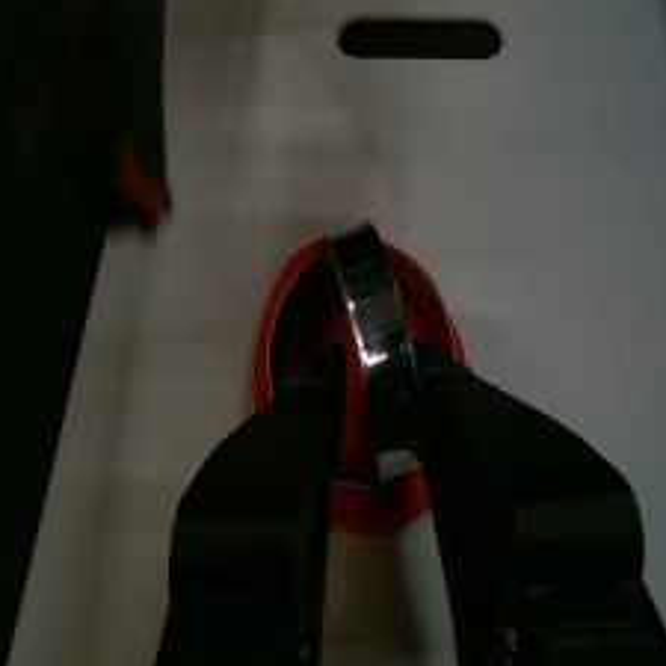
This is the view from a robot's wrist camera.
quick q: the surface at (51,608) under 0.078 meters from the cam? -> nope
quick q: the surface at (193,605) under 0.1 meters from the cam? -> yep
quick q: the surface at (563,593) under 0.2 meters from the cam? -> yep
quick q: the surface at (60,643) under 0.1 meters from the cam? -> nope
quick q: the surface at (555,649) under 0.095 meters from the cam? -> yep
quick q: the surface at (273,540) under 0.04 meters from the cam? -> nope
